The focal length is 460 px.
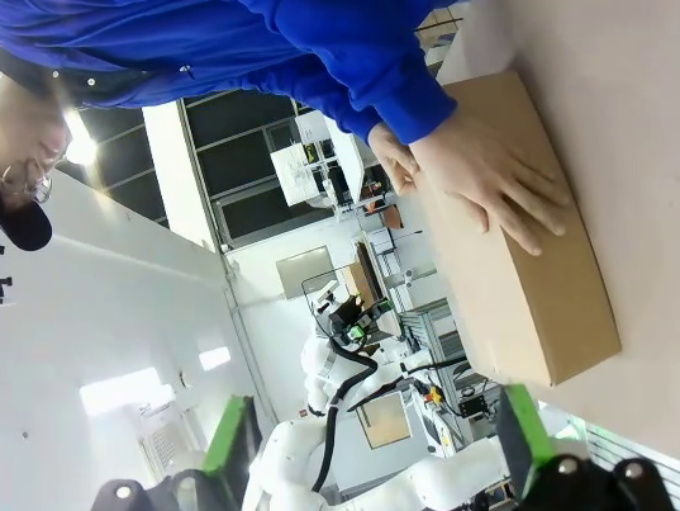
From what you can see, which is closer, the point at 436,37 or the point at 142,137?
the point at 436,37

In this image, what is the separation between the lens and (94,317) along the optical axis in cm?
266.2

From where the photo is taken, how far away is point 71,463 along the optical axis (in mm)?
1891

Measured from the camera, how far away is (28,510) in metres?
1.468

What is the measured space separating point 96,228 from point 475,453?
10.199 ft

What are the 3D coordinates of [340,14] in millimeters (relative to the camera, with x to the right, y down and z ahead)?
(-2, -216, 370)

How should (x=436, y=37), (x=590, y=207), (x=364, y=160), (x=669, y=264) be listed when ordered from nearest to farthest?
1. (x=669, y=264)
2. (x=590, y=207)
3. (x=364, y=160)
4. (x=436, y=37)

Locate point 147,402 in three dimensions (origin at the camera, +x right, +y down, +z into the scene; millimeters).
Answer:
(-1348, 1007, 2868)

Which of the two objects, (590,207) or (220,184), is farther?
(220,184)

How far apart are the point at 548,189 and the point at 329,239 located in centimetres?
542.5

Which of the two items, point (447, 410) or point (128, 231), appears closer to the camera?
point (447, 410)

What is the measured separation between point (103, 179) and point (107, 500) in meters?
6.059

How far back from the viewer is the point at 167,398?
124.12 inches

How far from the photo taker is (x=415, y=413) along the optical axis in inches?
124.25

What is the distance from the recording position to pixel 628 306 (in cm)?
40.9

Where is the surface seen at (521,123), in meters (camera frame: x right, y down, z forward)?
(0.201, -0.149, 0.468)

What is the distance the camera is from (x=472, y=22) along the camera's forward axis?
1.745 ft

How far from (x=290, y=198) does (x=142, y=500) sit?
499.4cm

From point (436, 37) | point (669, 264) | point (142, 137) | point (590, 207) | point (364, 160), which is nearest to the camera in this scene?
point (669, 264)

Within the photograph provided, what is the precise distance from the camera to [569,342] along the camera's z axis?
0.439m

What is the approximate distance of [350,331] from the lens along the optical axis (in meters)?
1.039

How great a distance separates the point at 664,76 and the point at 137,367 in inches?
129.59

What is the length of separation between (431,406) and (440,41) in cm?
211.6
